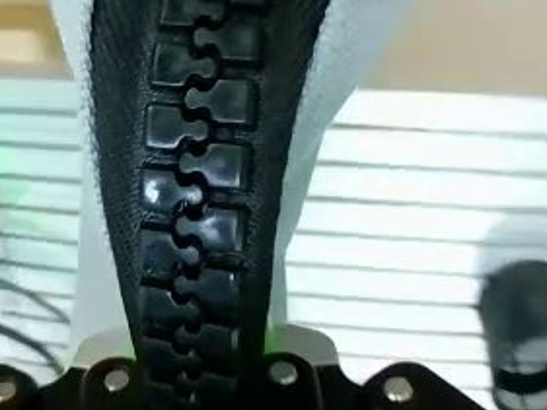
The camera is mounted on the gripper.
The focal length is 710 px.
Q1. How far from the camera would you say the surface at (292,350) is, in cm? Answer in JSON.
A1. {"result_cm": 11.0}

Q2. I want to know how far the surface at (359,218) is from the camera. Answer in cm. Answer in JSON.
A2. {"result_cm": 54.4}

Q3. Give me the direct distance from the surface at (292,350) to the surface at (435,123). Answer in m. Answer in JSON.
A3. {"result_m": 0.416}

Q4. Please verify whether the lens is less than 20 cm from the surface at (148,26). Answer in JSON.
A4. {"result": true}

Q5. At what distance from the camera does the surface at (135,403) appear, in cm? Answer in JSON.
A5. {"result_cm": 9.7}

